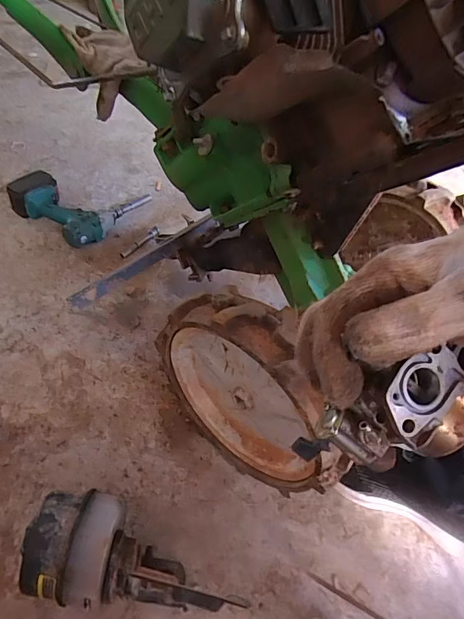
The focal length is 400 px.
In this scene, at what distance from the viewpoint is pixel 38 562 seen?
17.11 inches

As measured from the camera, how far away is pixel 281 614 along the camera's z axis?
516 mm

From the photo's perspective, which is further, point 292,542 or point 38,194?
point 38,194

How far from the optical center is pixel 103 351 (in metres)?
0.773

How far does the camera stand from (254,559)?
0.556 metres

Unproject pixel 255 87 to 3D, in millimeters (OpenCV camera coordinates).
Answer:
(17, -163, 310)

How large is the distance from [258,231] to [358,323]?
47.6cm

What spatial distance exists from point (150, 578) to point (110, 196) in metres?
0.962

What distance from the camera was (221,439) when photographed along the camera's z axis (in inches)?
25.07

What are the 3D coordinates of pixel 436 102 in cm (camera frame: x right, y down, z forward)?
(19.4, -19.5, 40.6)

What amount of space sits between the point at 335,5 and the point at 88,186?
0.946 m

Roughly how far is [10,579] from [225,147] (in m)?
0.642

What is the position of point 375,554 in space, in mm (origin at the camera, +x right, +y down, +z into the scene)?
(208, 358, 575)

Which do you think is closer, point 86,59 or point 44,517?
point 44,517

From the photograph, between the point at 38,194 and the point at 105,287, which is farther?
the point at 38,194

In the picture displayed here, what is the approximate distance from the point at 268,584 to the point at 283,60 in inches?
23.79

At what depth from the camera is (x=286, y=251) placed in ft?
2.134

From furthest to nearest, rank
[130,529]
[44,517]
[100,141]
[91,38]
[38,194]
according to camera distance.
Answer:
[100,141], [38,194], [91,38], [130,529], [44,517]

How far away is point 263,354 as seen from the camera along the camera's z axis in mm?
436

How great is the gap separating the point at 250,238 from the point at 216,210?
2.82 inches

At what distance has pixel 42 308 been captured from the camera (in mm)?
831

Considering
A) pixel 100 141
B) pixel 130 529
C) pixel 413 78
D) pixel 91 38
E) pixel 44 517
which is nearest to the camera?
pixel 413 78

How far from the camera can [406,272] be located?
218 mm
